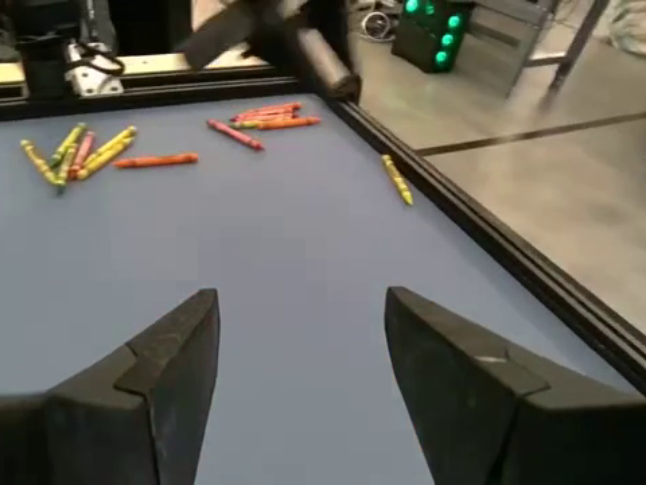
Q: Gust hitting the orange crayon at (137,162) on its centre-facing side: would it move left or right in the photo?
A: left
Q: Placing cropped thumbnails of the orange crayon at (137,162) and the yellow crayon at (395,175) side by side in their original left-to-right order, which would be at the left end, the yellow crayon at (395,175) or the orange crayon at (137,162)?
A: the orange crayon
